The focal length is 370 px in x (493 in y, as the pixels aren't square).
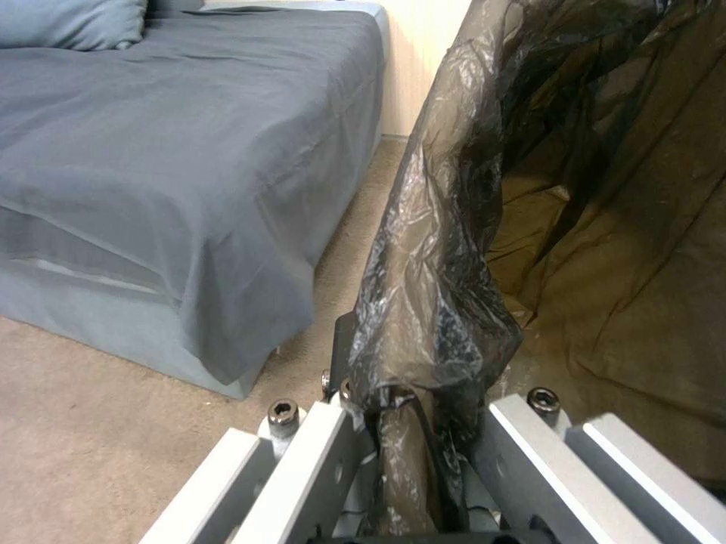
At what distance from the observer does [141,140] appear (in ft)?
1.550

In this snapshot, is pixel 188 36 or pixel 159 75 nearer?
pixel 159 75

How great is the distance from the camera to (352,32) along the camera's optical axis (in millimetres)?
755

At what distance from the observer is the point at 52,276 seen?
0.563 metres

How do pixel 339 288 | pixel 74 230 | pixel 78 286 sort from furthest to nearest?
1. pixel 339 288
2. pixel 78 286
3. pixel 74 230

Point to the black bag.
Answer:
(435, 302)

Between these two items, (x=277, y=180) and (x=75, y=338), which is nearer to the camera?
(x=277, y=180)

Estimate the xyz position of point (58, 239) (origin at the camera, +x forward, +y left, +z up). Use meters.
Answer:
(0.459, 0.378, 0.036)

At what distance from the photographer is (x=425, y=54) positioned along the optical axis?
3.111 feet

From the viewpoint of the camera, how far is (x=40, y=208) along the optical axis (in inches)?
17.15

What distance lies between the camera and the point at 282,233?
47.1 cm

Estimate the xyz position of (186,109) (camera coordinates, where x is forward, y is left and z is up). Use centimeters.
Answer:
(53.2, 25.2, 18.2)

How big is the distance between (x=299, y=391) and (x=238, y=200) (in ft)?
0.868

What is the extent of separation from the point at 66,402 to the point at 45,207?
0.957ft

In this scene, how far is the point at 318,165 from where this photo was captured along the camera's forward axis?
56.7cm

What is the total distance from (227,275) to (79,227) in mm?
193

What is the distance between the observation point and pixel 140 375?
2.050 feet

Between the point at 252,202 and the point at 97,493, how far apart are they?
379 mm
